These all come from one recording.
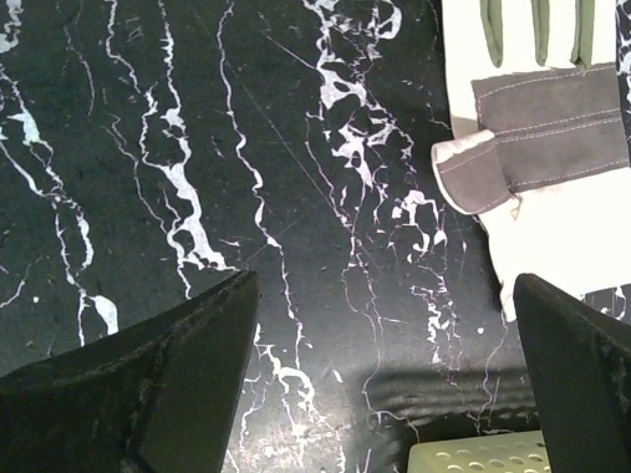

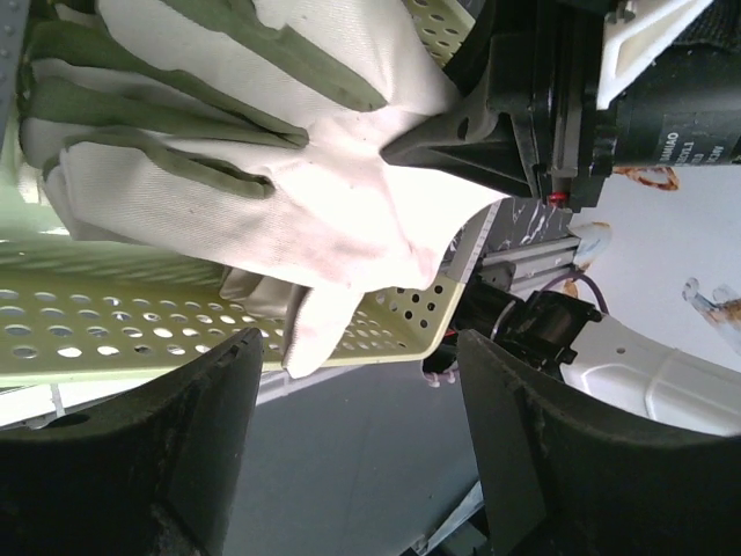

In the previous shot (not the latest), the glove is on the right.
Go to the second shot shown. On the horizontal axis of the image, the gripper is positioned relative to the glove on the right.
